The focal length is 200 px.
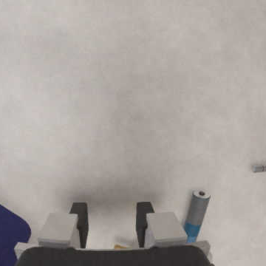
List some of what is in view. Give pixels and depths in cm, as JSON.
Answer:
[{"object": "battery", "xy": [195, 214], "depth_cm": 13.9}]

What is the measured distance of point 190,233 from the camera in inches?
5.61

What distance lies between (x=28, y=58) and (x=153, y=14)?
0.287ft

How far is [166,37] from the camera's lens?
0.12 metres

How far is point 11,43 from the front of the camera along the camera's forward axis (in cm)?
10.9

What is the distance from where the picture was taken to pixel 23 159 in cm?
12.5

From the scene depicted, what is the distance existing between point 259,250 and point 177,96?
0.22 metres

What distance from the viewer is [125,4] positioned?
0.12 metres

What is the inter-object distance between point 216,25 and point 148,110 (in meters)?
0.08

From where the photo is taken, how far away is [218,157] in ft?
0.48

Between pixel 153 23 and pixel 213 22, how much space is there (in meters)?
0.05

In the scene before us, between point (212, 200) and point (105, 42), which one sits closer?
point (105, 42)

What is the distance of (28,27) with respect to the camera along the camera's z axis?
0.356 ft

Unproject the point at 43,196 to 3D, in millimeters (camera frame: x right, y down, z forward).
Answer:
(-64, 46, 132)

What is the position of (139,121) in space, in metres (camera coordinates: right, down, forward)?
(0.005, -0.007, 0.132)

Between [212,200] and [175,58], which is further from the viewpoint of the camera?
[212,200]

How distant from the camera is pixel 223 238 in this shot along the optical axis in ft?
0.55
